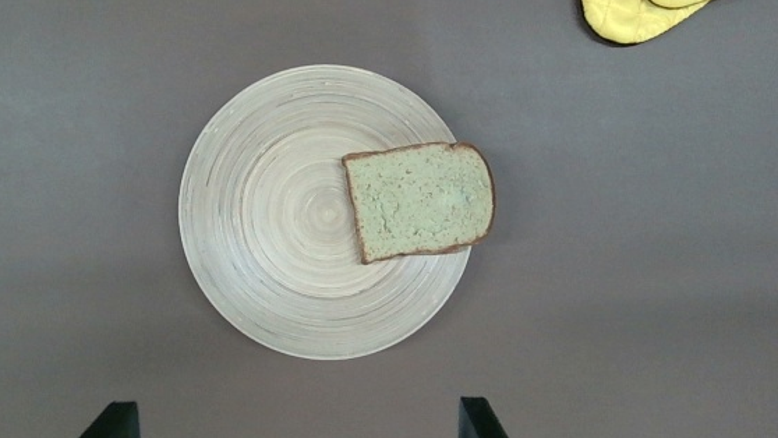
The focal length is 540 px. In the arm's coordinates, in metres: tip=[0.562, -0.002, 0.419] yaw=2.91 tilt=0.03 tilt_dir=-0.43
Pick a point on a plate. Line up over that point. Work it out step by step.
Plate: at (268, 233)
Spot straight below the gripper: (339, 231)
Error right in the image ≈ -0.076 m
Error up in the image ≈ 0.000 m
Image right, in the arm's axes = (cos(yaw), sin(yaw)) = (cos(2.91), sin(2.91)) = (-0.973, 0.230)
Image up, in the arm's axes = (-sin(yaw), cos(yaw)) = (-0.230, -0.973)
Move = error right × image right + error up × image up = -0.076 × (-0.973, 0.230) + 0.000 × (-0.230, -0.973) = (0.074, -0.017) m
New position = tip + move = (0.562, -0.002) + (0.074, -0.017) = (0.636, -0.019) m
Length of the move = √(0.074² + (-0.017)²) = 0.076 m
Lined up before the move (within 0.02 m)? 0.076 ≥ 0.02, so no
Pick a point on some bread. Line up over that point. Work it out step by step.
Bread: at (423, 195)
Spot straight below the gripper: (339, 231)
Error right in the image ≈ 0.084 m
Error up in the image ≈ 0.039 m
Image right, in the arm's axes = (cos(yaw), sin(yaw)) = (cos(2.91), sin(2.91)) = (-0.973, 0.230)
Image up, in the arm's axes = (-sin(yaw), cos(yaw)) = (-0.230, -0.973)
Move = error right × image right + error up × image up = 0.084 × (-0.973, 0.230) + 0.039 × (-0.230, -0.973) = (-0.091, -0.019) m
New position = tip + move = (0.562, -0.002) + (-0.091, -0.019) = (0.471, -0.021) m
Length of the move = √((-0.091)² + (-0.019)²) = 0.093 m
Lined up before the move (within 0.02 m)? 0.093 ≥ 0.02, so no
